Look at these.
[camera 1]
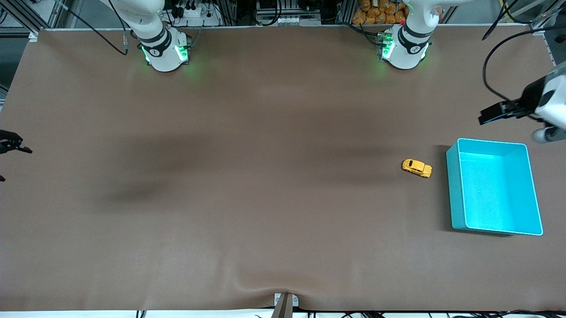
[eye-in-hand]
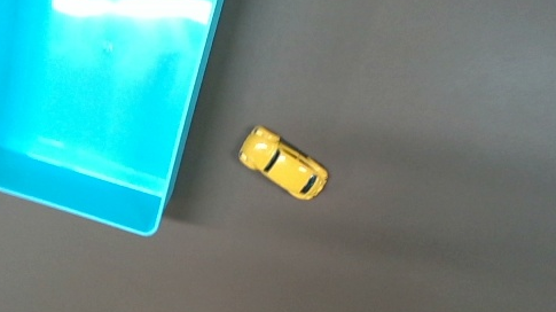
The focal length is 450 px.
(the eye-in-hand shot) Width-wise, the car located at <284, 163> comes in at 4.4 cm.
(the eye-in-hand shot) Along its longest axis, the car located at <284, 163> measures 10.4 cm.
